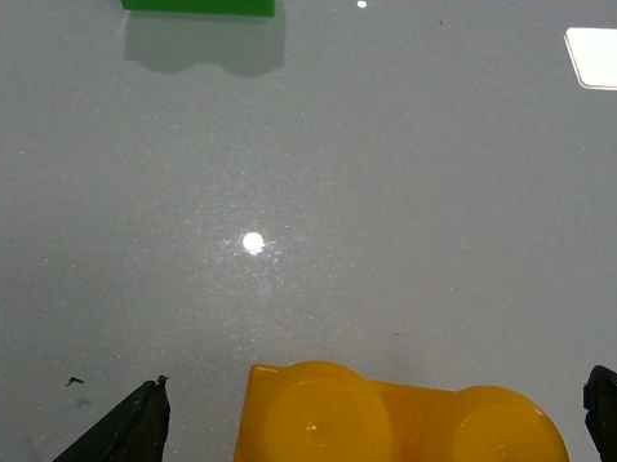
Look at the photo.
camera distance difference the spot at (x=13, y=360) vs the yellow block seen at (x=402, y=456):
6 cm
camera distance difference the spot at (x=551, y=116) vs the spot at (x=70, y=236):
4 cm
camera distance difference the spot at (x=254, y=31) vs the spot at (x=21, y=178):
4 cm
